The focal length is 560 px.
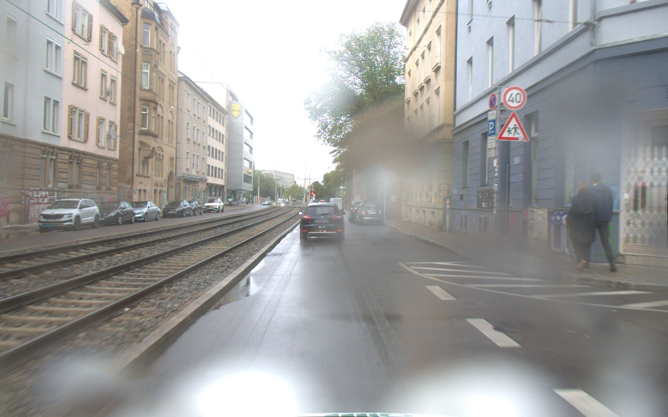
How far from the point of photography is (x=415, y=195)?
128 feet

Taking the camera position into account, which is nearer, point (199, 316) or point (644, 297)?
point (199, 316)

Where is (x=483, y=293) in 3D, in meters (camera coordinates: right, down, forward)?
(2.51, 1.46, 9.76)

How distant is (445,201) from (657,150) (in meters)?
13.2

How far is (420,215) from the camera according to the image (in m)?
35.9

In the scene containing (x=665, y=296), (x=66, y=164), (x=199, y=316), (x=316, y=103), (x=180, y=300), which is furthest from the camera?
(x=316, y=103)

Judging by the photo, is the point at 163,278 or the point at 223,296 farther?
the point at 163,278

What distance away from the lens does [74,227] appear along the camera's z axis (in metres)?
28.7

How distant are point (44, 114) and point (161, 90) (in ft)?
79.5

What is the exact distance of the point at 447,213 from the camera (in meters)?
26.1

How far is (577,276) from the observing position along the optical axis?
10690mm

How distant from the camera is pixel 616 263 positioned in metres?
11.2

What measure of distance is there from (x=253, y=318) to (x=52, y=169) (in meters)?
31.8

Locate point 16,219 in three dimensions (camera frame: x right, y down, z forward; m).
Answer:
(-17.36, 0.74, 30.24)

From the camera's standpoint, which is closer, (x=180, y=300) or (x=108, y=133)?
(x=180, y=300)

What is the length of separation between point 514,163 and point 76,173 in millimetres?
29959

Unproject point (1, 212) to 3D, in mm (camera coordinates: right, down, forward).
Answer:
(-16856, 358, 28040)

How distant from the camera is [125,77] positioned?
1914 inches

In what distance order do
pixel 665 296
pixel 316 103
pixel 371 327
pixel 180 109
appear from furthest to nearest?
pixel 180 109 → pixel 316 103 → pixel 665 296 → pixel 371 327

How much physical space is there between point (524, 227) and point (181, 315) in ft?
41.6

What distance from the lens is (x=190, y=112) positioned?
68.8 meters

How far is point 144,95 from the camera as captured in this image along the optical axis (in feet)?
165

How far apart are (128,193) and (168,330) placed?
45.3m
